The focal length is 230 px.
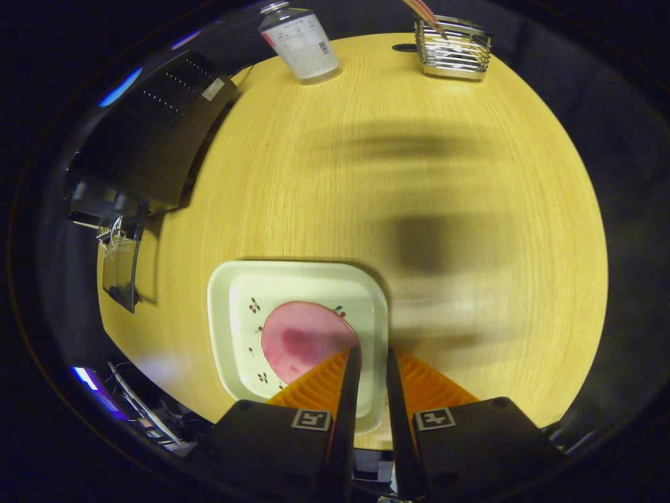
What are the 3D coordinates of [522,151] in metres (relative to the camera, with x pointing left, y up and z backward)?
(-0.143, 0.097, -0.118)

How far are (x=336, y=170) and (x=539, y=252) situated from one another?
16.9cm

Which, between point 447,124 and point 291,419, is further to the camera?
point 447,124

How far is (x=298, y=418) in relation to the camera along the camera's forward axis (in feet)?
0.199

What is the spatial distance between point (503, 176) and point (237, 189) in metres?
0.231

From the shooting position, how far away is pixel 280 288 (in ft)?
0.551

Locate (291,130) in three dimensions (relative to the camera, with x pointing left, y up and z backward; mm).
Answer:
(47, 133, -190)

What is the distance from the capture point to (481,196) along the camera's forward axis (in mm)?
131

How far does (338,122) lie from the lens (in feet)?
0.571

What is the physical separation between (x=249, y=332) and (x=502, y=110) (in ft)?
1.048

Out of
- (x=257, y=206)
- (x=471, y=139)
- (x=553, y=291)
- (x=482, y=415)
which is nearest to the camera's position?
(x=482, y=415)

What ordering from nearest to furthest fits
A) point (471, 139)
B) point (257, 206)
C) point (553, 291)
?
1. point (553, 291)
2. point (471, 139)
3. point (257, 206)

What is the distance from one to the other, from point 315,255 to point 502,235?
0.445 ft

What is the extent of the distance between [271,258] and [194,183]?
0.171 meters

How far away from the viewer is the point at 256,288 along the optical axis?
175mm

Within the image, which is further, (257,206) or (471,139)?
(257,206)

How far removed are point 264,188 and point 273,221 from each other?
0.039 metres

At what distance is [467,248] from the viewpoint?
0.133 m

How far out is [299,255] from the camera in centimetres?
17.4

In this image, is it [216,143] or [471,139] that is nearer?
[471,139]

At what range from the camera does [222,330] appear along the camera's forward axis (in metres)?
0.173

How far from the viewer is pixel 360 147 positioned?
0.164 metres

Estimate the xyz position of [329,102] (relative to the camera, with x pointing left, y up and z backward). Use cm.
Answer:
(1.4, 17.0, -18.1)
